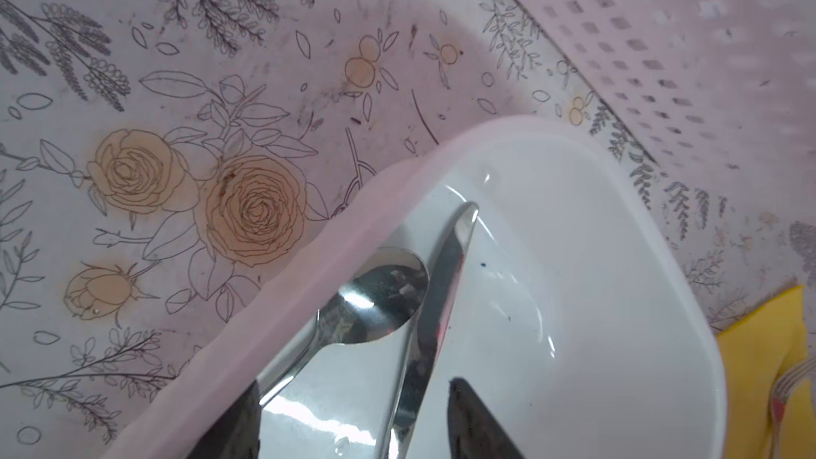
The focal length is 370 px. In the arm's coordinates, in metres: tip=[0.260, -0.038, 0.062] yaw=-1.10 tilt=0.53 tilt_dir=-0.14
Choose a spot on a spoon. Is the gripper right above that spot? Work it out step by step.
Spoon: pixel (376, 300)
Where the gripper would land: (310, 326)
Offset right in the image ≈ 0.025 m
Offset up in the image ≈ 0.009 m
Image right, in the arm's axes = (cos(yaw), sin(yaw)) = (cos(-1.10), sin(-1.10)) = (0.454, -0.891)
Image up, in the arm's axes = (-sin(yaw), cos(yaw)) = (0.891, 0.454)
Move = offset right * image right + offset up * image up = 0.025 * (0.454, -0.891) + 0.009 * (0.891, 0.454) = (0.019, -0.018) m
New position = tip + move = (0.260, -0.038) + (0.019, -0.018) = (0.279, -0.056) m
Length of the move = sqrt(0.019^2 + (-0.018)^2) = 0.026 m
Lined up (within 0.02 m)? 0.026 >= 0.02, so no
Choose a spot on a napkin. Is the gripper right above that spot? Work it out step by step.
Napkin: pixel (761, 344)
Where the gripper would land: (310, 326)
Offset right in the image ≈ 0.313 m
Offset up in the image ≈ -0.053 m
Image right, in the arm's axes = (cos(yaw), sin(yaw)) = (cos(-1.10), sin(-1.10)) = (0.454, -0.891)
Image up, in the arm's axes = (-sin(yaw), cos(yaw)) = (0.891, 0.454)
Move = offset right * image right + offset up * image up = 0.313 * (0.454, -0.891) + (-0.053) * (0.891, 0.454) = (0.095, -0.303) m
New position = tip + move = (0.260, -0.038) + (0.095, -0.303) = (0.355, -0.341) m
Length of the move = sqrt(0.095^2 + (-0.303)^2) = 0.318 m
Lined up (within 0.02 m)? 0.318 >= 0.02, so no
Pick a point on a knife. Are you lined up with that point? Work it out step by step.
Knife: pixel (434, 312)
Where the gripper would land: (310, 326)
Offset right in the image ≈ 0.053 m
Offset up in the image ≈ 0.000 m
Image right, in the arm's axes = (cos(yaw), sin(yaw)) = (cos(-1.10), sin(-1.10)) = (0.454, -0.891)
Image up, in the arm's axes = (-sin(yaw), cos(yaw)) = (0.891, 0.454)
Move = offset right * image right + offset up * image up = 0.053 * (0.454, -0.891) + 0.000 * (0.891, 0.454) = (0.024, -0.047) m
New position = tip + move = (0.260, -0.038) + (0.024, -0.047) = (0.284, -0.085) m
Length of the move = sqrt(0.024^2 + (-0.047)^2) = 0.053 m
Lined up (within 0.02 m)? 0.053 >= 0.02, so no
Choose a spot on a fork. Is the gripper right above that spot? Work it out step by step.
Fork: pixel (783, 382)
Where the gripper would land: (310, 326)
Offset right in the image ≈ 0.344 m
Offset up in the image ≈ -0.083 m
Image right, in the arm's axes = (cos(yaw), sin(yaw)) = (cos(-1.10), sin(-1.10)) = (0.454, -0.891)
Image up, in the arm's axes = (-sin(yaw), cos(yaw)) = (0.891, 0.454)
Move = offset right * image right + offset up * image up = 0.344 * (0.454, -0.891) + (-0.083) * (0.891, 0.454) = (0.082, -0.344) m
New position = tip + move = (0.260, -0.038) + (0.082, -0.344) = (0.342, -0.382) m
Length of the move = sqrt(0.082^2 + (-0.344)^2) = 0.354 m
Lined up (within 0.02 m)? 0.354 >= 0.02, so no
